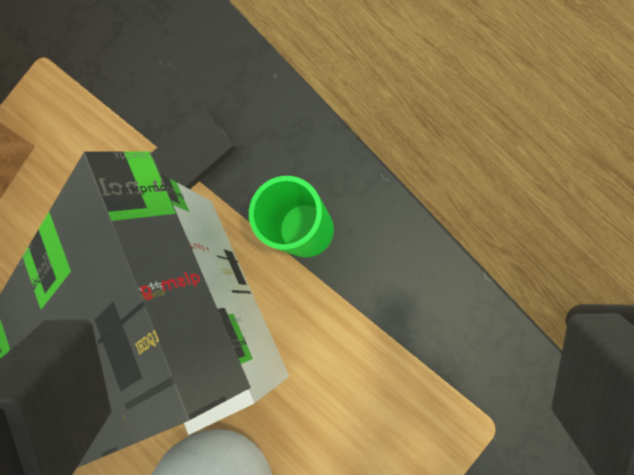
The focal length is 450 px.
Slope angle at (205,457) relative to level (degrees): 53
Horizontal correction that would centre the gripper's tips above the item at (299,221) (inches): 3
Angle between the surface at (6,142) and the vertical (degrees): 0
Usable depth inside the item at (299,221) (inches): 2
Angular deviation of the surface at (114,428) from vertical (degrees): 56
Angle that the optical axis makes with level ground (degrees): 78
